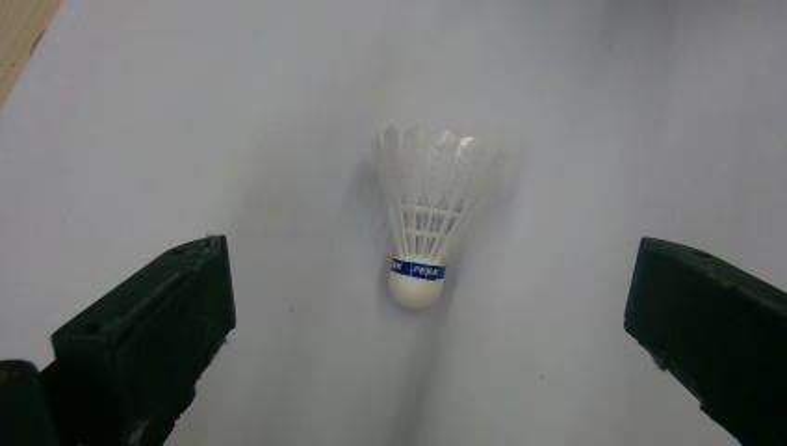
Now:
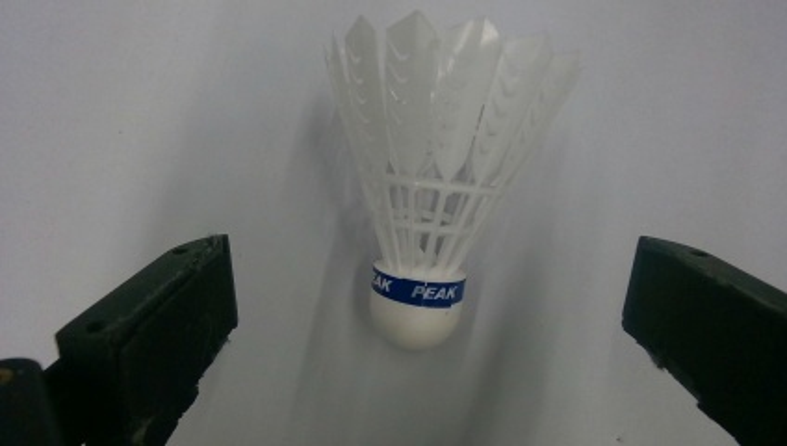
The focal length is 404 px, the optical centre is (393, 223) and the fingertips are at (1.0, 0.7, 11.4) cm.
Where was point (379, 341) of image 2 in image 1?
[391, 305]
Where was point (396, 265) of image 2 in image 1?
[405, 254]
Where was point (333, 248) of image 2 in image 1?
[367, 252]
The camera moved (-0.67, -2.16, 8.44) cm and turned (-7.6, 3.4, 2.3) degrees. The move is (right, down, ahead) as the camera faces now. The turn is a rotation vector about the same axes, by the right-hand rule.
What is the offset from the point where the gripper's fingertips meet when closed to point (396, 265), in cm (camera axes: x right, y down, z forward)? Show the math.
Same point in image 1: (405, 254)
Lens distortion: small
Corrected for the turn = (405, 254) rotated by (7.6, -3.4, -2.3) degrees = (381, 200)
Shift in y = 200 - 265 = -65 px
Pixels from centre = 200 - 223 = -23 px
Depth = (focal length * move down - pixels from centre * move ahead) / shift = (404 * (-2.16) - (-23) * 8.44) / (-65) = (-872.64 - (-194.12)) / (-65) = -678.52 / (-65) = 10.4 cm
Right of the camera = (x - centre x) * depth / focal length = (396 - 393) * 10.4 / 404 = 0.1 cm
Down from the camera = (y - centre y) * depth / focal length = (265 - 223) * 10.4 / 404 = 1.1 cm
Offset = (right, down, depth) - fingertips = (0.1, 1.1, 10.4) - (1.0, 0.7, 11.4) = (-0.9, 0.4, -1.0) cm
Is that point where the fingertips would close? yes
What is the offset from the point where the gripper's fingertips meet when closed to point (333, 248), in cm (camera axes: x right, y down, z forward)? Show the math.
Same point in image 1: (367, 252)
Lens distortion: small
Corrected for the turn = (367, 252) rotated by (7.6, -3.4, -2.3) degrees = (343, 200)
Shift in y = 200 - 248 = -48 px
Pixels from centre = 200 - 223 = -23 px
Depth = (focal length * move down - pixels from centre * move ahead) / shift = (404 * (-2.16) - (-23) * 8.44) / (-48) = (-872.64 - (-194.12)) / (-48) = -678.52 / (-48) = 14.1 cm
Right of the camera = (x - centre x) * depth / focal length = (333 - 393) * 14.1 / 404 = -2.1 cm
Down from the camera = (y - centre y) * depth / focal length = (248 - 223) * 14.1 / 404 = 0.9 cm
Offset = (right, down, depth) - fingertips = (-2.1, 0.9, 14.1) - (1.0, 0.7, 11.4) = (-3.1, 0.2, 2.7) cm
Is that point where the fingertips would close? no
